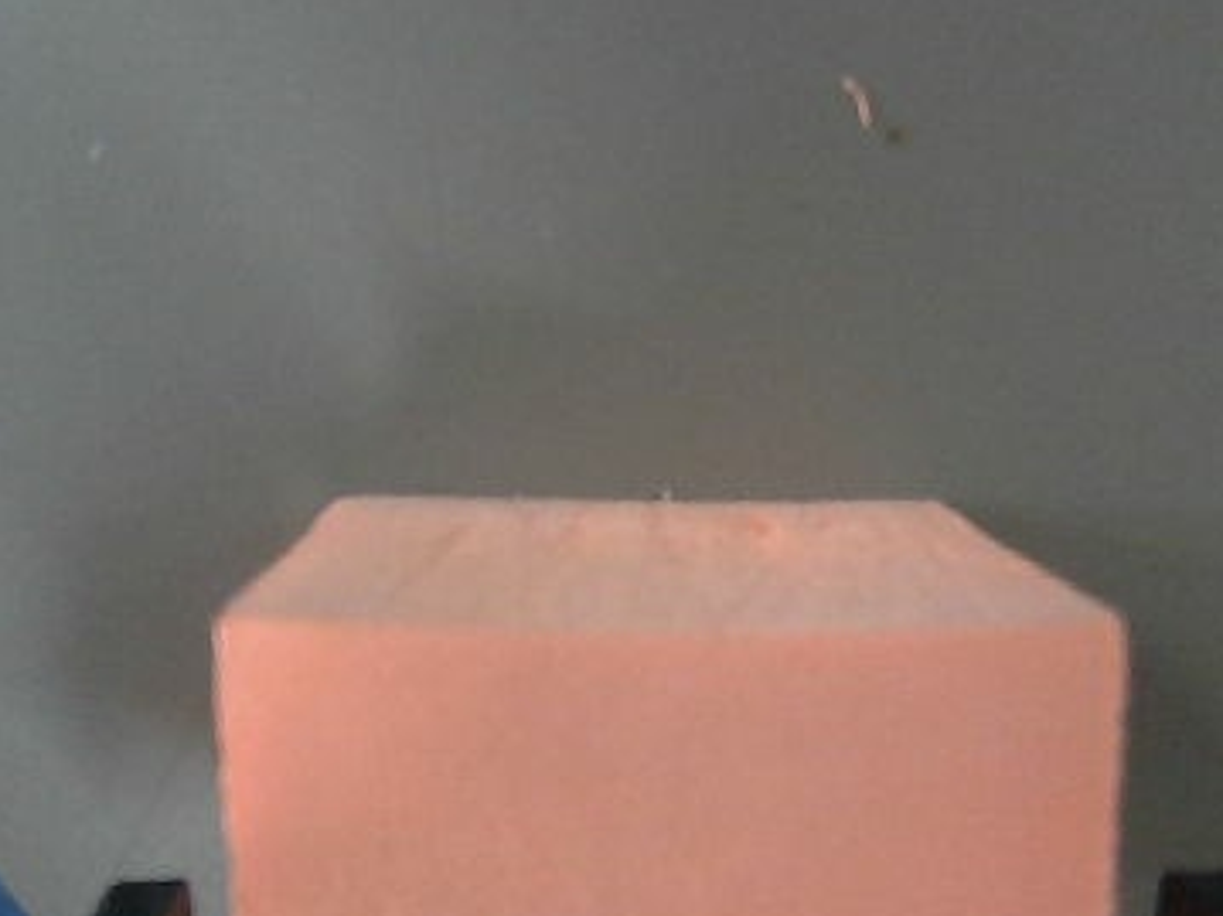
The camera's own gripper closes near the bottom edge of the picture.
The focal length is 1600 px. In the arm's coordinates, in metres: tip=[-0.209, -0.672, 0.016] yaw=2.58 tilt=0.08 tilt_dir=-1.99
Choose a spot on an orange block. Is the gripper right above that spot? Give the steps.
Orange block: pixel (672, 835)
Going straight down, the gripper lands at: (674, 911)
Offset right in the picture ≈ -0.002 m
Offset up in the picture ≈ 0.024 m
Picture right, in the arm's axes = (cos(yaw), sin(yaw)) = (cos(2.58), sin(2.58)) = (-0.846, 0.533)
Picture up, in the arm's axes = (-sin(yaw), cos(yaw)) = (-0.533, -0.846)
Move = offset right × picture right + offset up × picture up = -0.002 × (-0.846, 0.533) + 0.024 × (-0.533, -0.846) = (-0.011, -0.021) m
Goal = tip + move = (-0.209, -0.672) + (-0.011, -0.021) = (-0.220, -0.693) m
Distance to move = √((-0.011)² + (-0.021)²) = 0.024 m
Lined up (within 0.02 m)? 0.024 ≥ 0.02, so no
